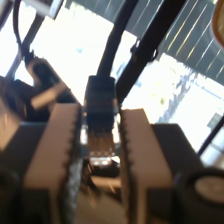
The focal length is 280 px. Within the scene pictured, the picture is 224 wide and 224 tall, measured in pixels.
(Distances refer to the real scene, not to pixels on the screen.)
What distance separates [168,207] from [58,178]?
0.03m

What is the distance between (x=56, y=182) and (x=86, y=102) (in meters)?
0.06

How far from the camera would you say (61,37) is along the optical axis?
2284 millimetres

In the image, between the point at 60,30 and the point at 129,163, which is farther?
the point at 60,30

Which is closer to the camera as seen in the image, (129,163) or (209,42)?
(129,163)

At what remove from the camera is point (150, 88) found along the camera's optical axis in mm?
2745

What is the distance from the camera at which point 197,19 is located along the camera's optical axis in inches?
107.32

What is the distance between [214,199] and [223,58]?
9.310 ft

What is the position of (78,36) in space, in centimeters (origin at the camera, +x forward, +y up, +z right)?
(224.7, 59.9, -26.7)

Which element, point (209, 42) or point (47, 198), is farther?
point (209, 42)

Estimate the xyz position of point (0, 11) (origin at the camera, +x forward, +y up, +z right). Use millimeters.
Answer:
(2617, 920, -1029)

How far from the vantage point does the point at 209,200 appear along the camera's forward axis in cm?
7.2

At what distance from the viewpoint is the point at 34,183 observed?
2.97 inches

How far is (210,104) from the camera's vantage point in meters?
2.62

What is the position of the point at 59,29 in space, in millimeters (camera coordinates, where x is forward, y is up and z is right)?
(2281, 660, -421)

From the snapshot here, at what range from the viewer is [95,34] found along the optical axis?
87.26 inches

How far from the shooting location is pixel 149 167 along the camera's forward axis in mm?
85

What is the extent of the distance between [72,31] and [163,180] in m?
2.29

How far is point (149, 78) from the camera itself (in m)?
2.74

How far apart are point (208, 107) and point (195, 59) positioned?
1.612 feet
